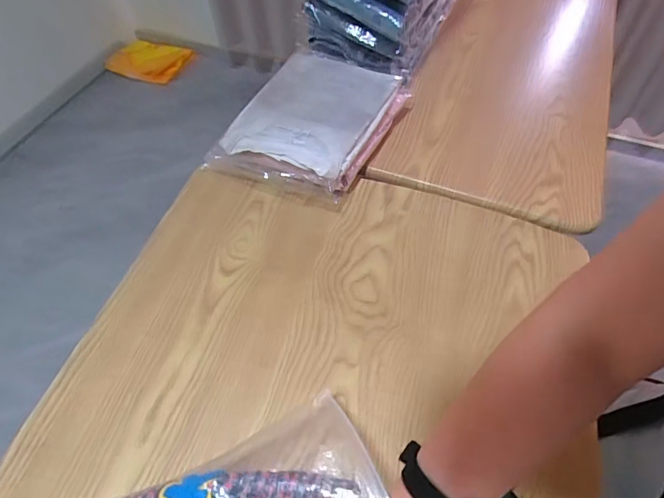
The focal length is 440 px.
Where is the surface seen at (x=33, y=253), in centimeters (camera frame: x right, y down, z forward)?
(-100.0, 1.6, 147.0)

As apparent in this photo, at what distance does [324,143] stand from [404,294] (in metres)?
0.25

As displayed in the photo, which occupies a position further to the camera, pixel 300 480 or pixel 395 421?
pixel 395 421

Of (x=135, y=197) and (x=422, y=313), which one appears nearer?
(x=422, y=313)

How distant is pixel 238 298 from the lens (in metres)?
0.57

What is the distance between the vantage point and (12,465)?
456 millimetres

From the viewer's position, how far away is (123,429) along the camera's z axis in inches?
18.67

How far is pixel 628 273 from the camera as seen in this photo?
0.26m

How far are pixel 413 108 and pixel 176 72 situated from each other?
1687 mm

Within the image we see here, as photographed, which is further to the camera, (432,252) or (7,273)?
(7,273)

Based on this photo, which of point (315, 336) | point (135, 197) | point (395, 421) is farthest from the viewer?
point (135, 197)

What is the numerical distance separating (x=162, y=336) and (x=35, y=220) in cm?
135.6

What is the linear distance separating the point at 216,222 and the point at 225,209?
2.5cm

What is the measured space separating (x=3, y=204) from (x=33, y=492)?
5.102 feet

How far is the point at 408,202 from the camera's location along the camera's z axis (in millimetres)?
661

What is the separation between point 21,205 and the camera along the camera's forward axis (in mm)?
1614

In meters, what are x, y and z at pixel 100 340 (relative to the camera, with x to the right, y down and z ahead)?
(-0.281, 0.111, 0.533)

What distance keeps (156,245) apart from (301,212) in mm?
213

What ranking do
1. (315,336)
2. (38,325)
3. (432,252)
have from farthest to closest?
(38,325) → (432,252) → (315,336)

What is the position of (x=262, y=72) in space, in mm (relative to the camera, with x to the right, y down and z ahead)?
(-320, -818, 2040)

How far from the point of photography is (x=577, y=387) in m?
0.30

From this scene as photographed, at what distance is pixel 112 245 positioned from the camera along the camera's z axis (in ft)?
5.15

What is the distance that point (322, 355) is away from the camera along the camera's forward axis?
51.8 cm
